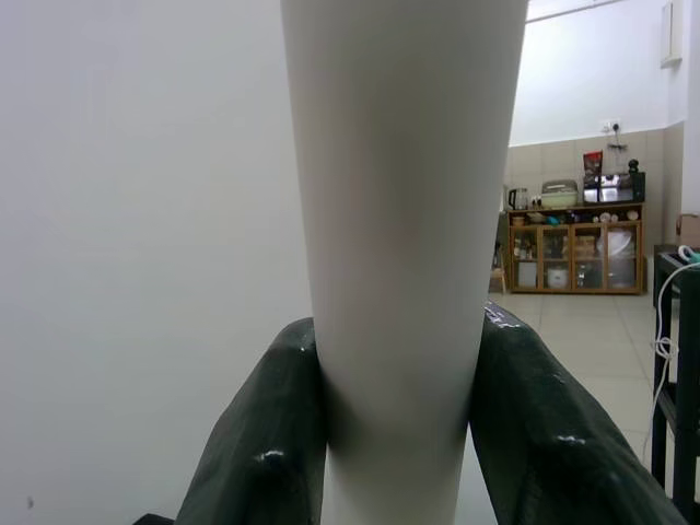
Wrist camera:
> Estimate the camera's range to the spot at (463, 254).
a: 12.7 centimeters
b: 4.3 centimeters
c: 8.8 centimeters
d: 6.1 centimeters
d: 6.1 centimeters
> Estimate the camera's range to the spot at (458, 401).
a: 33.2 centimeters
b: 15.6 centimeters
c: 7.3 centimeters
c: 7.3 centimeters
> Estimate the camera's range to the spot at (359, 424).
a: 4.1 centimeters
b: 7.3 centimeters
b: 7.3 centimeters
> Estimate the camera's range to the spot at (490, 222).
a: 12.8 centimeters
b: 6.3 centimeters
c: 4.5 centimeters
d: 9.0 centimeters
b: 6.3 centimeters
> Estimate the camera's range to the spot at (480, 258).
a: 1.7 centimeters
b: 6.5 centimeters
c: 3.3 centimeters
b: 6.5 centimeters
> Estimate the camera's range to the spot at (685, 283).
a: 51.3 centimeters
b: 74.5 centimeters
b: 74.5 centimeters
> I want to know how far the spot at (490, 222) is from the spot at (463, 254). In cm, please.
0.7 centimeters
